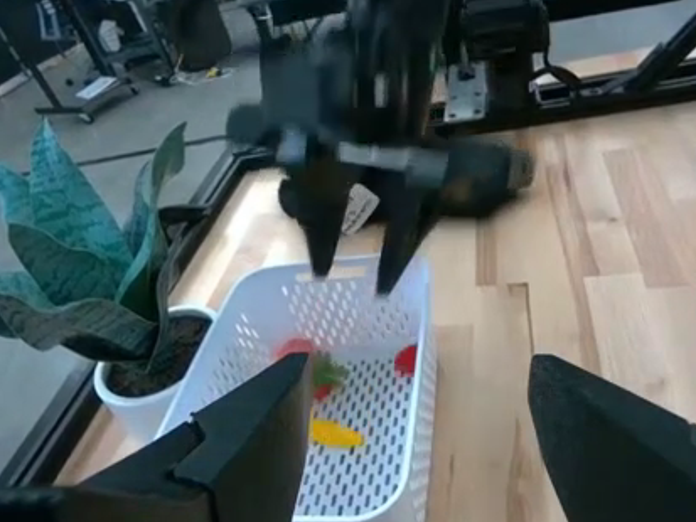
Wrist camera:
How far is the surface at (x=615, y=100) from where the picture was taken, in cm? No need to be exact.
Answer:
Close to 80 cm.
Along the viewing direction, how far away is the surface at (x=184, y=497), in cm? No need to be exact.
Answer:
I'd estimate 5 cm.
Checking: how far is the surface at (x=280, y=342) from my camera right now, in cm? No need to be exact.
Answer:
Roughly 48 cm from the viewpoint.
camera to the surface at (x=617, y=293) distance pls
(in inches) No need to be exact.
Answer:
Its depth is about 19 in.
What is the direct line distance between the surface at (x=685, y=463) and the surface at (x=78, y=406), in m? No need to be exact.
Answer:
Somewhere around 0.59 m.
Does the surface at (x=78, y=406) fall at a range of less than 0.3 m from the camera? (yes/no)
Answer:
no
